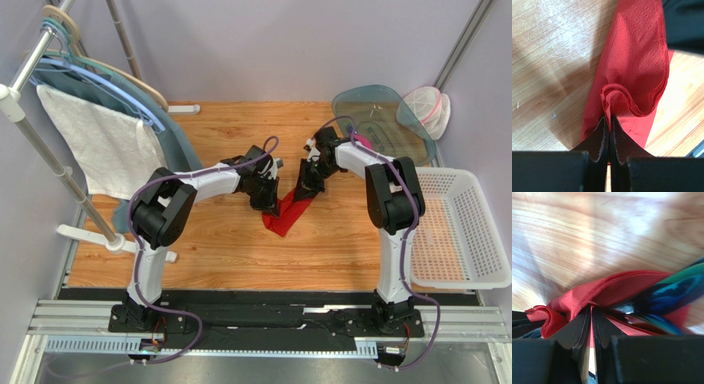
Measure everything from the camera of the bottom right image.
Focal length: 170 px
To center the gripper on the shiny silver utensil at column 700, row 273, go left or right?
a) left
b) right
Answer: b) right
